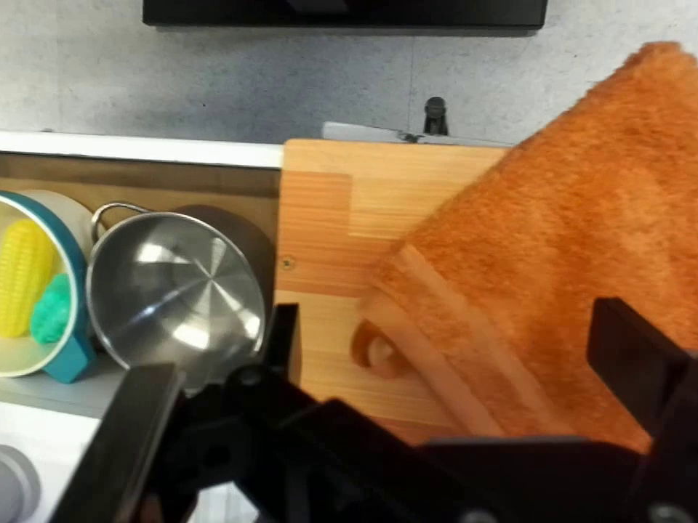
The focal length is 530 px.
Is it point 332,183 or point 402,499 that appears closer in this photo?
point 402,499

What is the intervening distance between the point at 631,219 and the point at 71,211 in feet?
1.097

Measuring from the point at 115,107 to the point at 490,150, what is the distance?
0.829 m

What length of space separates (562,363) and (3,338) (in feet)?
1.211

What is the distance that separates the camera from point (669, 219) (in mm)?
216

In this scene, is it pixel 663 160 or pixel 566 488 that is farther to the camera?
pixel 663 160

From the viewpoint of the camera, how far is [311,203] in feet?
0.879

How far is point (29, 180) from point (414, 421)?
0.338 meters

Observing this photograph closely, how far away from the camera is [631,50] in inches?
29.01

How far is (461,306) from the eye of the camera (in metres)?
0.233

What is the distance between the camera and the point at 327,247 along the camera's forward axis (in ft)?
0.881

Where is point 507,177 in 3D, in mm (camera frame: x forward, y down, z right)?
(230, -36, 69)

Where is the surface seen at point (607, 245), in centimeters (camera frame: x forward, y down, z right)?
(22.1, -0.7, 10.8)

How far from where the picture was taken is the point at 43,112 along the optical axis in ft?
3.065

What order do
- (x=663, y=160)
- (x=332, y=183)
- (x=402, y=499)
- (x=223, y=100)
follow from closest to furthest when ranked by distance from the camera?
(x=402, y=499) < (x=663, y=160) < (x=332, y=183) < (x=223, y=100)

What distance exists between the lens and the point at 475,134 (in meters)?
0.793

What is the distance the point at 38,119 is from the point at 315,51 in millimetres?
506

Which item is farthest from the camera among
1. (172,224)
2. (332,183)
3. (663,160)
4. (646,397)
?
(172,224)

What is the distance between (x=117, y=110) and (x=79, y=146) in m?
0.670

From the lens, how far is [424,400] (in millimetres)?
267

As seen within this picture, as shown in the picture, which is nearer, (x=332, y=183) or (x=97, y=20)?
(x=332, y=183)

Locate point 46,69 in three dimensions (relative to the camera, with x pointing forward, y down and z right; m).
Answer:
(0.922, -0.329, -0.516)

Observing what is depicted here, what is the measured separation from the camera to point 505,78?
77.6 cm
